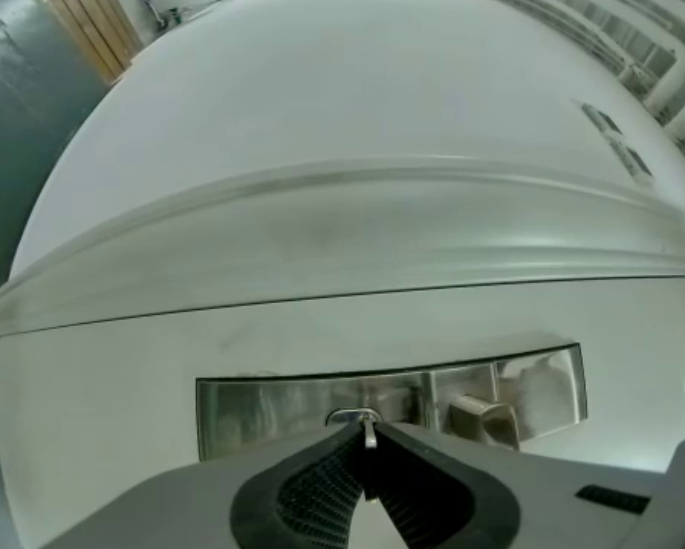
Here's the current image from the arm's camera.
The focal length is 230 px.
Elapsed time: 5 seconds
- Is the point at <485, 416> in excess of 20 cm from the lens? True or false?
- False
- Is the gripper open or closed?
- Closed on a small metal piece
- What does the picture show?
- A gripper holds a small metal piece, which looks like a key, at a shiny recessed metal panel on a pale surface.
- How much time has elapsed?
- 5 seconds
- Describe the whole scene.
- A wide-angle view looks over a pale, smooth surface with a shiny recessed metal panel in its front. Dark ribbed gripper fingers reach in from the bottom, with a small metal piece at their tips. Wooden slats and a grey-green surface are at the top left, and white bars are at the top right.
